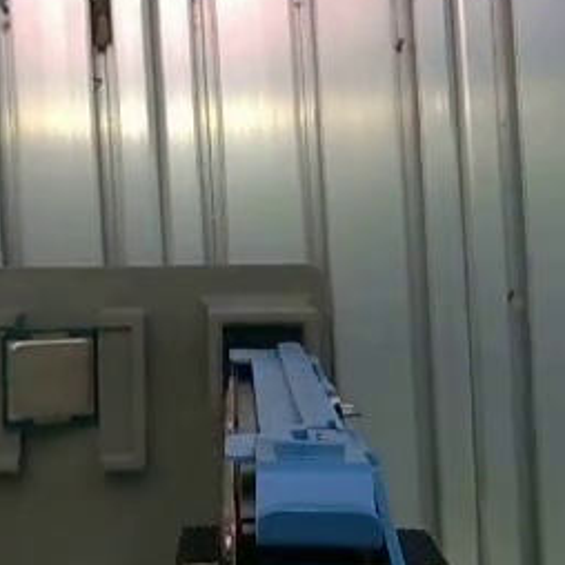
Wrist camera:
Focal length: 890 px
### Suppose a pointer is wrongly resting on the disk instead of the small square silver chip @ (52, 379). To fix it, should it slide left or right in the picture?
left

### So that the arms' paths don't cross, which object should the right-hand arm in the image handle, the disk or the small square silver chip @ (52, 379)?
the disk

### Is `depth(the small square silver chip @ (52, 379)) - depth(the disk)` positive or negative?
positive

